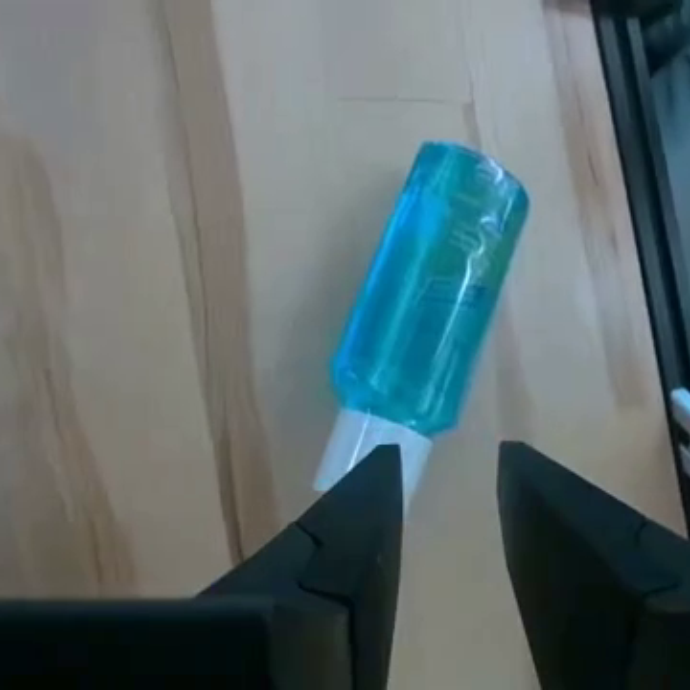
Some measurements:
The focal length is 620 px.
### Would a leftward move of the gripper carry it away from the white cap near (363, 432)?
No

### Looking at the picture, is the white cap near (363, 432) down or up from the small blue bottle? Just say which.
down

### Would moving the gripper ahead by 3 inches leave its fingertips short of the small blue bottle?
No

